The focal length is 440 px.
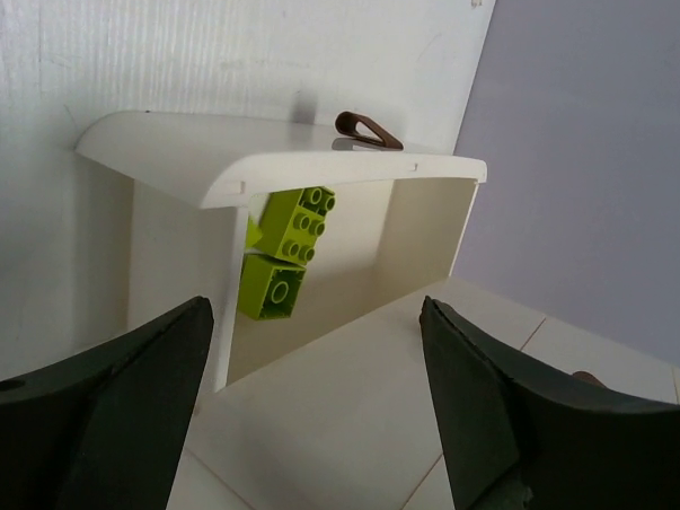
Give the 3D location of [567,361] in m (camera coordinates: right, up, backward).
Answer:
(0.131, -0.061, -0.253)

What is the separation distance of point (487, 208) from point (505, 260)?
58mm

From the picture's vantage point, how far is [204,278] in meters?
0.158

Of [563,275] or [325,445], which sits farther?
[563,275]

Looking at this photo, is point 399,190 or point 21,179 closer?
point 21,179

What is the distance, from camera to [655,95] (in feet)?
1.225

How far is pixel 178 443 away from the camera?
0.392 ft

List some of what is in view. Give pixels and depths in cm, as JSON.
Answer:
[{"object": "drawer", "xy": [200, 163], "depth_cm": 13.6}]

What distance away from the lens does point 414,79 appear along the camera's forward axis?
1.157 feet

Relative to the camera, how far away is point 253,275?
237 mm

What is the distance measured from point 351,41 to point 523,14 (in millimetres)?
240

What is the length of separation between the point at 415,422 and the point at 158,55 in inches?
7.10

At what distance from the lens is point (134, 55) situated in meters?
0.170

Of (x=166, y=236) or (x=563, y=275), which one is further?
(x=563, y=275)

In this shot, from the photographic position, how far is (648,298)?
0.399 metres

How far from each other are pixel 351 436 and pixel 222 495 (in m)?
0.048

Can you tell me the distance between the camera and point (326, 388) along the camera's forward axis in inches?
7.17

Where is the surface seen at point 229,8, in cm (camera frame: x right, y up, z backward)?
(-5.0, 11.1, -19.7)
